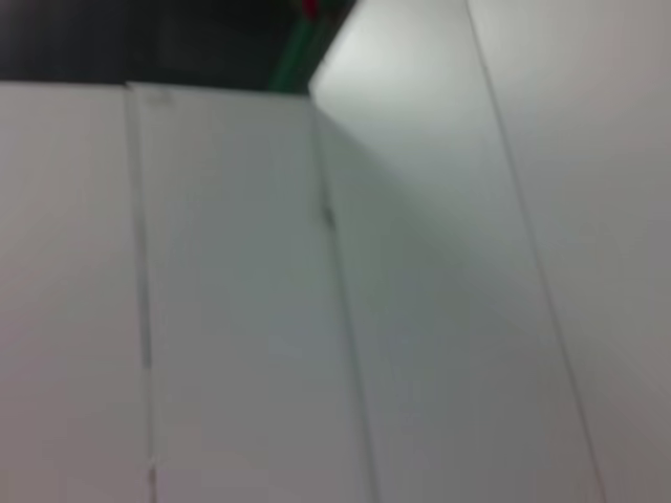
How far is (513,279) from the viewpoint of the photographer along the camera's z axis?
74.5cm

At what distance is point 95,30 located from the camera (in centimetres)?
227.2

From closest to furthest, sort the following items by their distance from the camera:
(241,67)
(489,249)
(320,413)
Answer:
(489,249) → (320,413) → (241,67)

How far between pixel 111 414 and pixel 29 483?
0.121 meters

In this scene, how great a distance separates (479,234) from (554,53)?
22.2 centimetres

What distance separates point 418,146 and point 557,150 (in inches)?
8.86

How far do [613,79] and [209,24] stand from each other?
6.838ft

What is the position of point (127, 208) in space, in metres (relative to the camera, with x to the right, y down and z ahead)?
(-0.310, -0.067, 0.923)

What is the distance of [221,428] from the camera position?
86.2 cm

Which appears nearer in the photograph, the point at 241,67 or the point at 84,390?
the point at 84,390

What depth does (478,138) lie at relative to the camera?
0.777 meters

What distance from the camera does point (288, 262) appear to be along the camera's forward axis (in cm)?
96.4

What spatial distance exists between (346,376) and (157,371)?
26.4 centimetres

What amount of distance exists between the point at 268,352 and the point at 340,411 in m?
0.132

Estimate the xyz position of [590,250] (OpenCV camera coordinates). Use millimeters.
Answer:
(255, -3, 656)

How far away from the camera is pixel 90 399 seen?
82.2cm

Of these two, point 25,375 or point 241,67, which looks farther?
point 241,67

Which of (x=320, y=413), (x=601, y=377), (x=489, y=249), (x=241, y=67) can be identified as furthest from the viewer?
(x=241, y=67)

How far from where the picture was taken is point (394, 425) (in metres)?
0.872

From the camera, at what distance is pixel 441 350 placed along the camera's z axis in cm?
83.0

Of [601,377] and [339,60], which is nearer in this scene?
[601,377]

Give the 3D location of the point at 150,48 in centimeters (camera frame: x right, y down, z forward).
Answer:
(-69.5, -74.7, 232.4)

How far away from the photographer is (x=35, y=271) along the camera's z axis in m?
0.854
